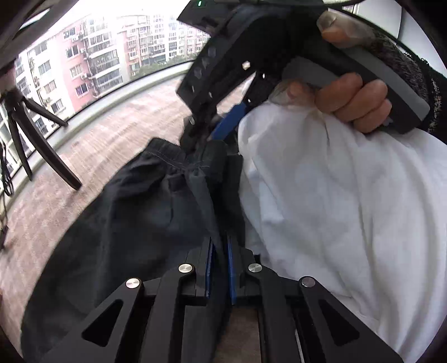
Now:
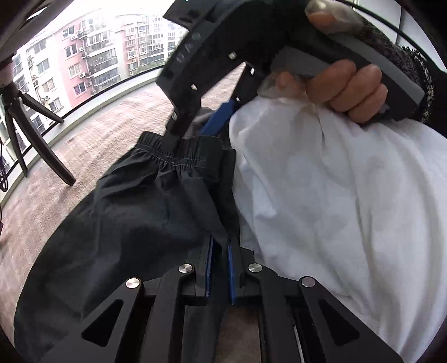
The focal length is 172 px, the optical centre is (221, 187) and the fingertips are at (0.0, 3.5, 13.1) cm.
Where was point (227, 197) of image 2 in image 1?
[232, 201]
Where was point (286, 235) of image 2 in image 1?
[291, 239]
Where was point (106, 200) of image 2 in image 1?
[114, 204]
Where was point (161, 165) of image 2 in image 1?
[169, 169]
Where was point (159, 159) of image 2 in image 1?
[168, 164]
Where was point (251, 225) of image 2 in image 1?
[259, 230]
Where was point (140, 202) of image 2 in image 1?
[146, 206]
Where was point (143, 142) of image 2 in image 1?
[152, 147]
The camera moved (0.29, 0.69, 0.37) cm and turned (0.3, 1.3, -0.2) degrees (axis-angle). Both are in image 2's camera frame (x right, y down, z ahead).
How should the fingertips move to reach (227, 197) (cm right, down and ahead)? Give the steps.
Same point in image 1: (232, 201)
Lens distortion: small
Without the rotation = (232, 201) rotated by (-0.3, -1.3, 0.2) degrees = (228, 202)
Disparity in y = 202 - 197 = 5 px, too small to triangulate
Depth ≈ 13.3 cm
Right of the camera = (x - centre x) × depth / focal length = (227 - 221) × 13.3 / 172 = 0.5 cm
Down from the camera = (y - centre y) × depth / focal length = (197 - 187) × 13.3 / 172 = 0.8 cm
Offset = (right, down, depth) - fingertips = (0.5, 0.8, 13.3) - (0.0, 3.5, 13.1) = (0.5, -2.7, 0.2) cm
Between the fingers? no
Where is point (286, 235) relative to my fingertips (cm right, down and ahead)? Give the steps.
Same point in image 1: (291, 239)
Lens distortion: small
Without the rotation = (291, 239) rotated by (-0.3, -1.3, 0.2) degrees = (286, 240)
Disparity in y = 240 - 235 = 5 px, too small to triangulate
Depth ≈ 11.1 cm
Right of the camera ≈ 4.5 cm
Down from the camera ≈ 3.4 cm
Offset = (right, down, depth) - fingertips = (4.5, 3.4, 11.1) - (0.0, 3.5, 13.1) = (4.5, -0.1, -2.0) cm
Between the fingers? maybe
